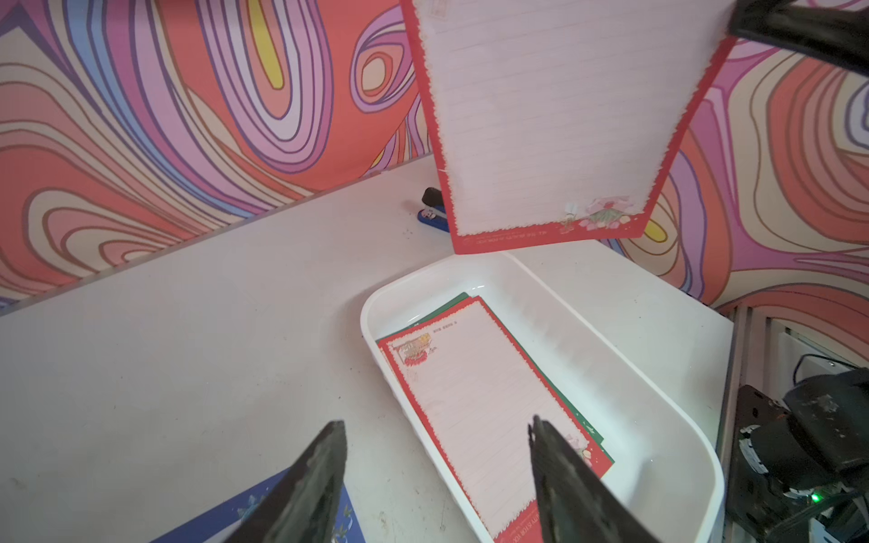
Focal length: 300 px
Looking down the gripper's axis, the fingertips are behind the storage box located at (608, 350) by 8.6 in.
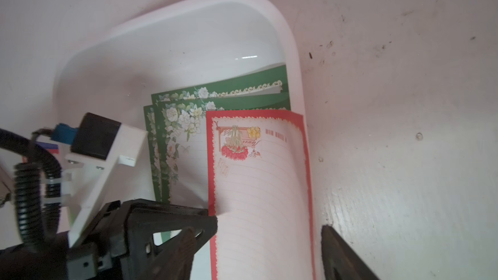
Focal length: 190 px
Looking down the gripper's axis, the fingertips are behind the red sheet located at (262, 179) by 3.6 in.
